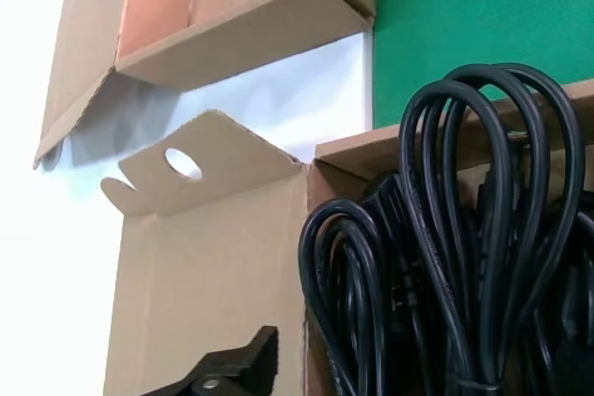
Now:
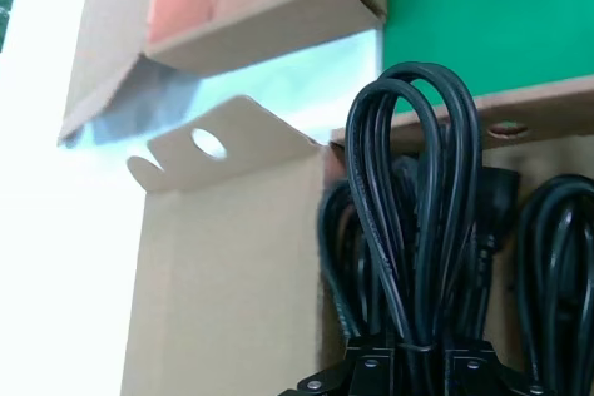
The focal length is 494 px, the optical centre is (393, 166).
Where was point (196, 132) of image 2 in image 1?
[168, 151]
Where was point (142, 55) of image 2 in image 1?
[113, 70]
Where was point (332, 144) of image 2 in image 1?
[317, 162]
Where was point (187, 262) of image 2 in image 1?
[165, 295]
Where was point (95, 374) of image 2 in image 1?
out of view
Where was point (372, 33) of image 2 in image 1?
[360, 37]
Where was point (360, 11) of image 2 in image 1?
[345, 14]
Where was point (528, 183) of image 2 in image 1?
hidden
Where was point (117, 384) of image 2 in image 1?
out of view
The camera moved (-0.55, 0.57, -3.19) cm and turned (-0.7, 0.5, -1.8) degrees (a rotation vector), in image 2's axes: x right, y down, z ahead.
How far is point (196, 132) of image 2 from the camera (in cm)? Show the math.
In image 1: (168, 151)
Lens distortion: small
With the camera's turn undone = (168, 151) rotated by (0.7, -0.5, 1.8) degrees = (163, 138)
Parallax in x = 163 − 196 = -33 px
Pixels from centre = 163 − 393 = -230 px
Depth = (focal length × move right − pixels from centre × move ahead) / parallax = (494 × (-0.55) − (-230) × (-3.19)) / (-33) = (-271.7 − 733.7) / (-33) = -1005.4 / (-33) = 30.5 cm
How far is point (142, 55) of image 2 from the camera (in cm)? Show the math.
In image 1: (113, 70)
Lens distortion: small
With the camera's turn undone = (113, 70) rotated by (0.7, -0.5, 1.8) degrees = (110, 54)
Parallax in x = 110 − 142 = -32 px
Pixels from centre = 110 − 393 = -283 px
Depth = (focal length × move right − pixels from centre × move ahead) / parallax = (494 × (-0.55) − (-283) × (-3.19)) / (-32) = (-271.7 − 902.77) / (-32) = -1174.47 / (-32) = 36.7 cm
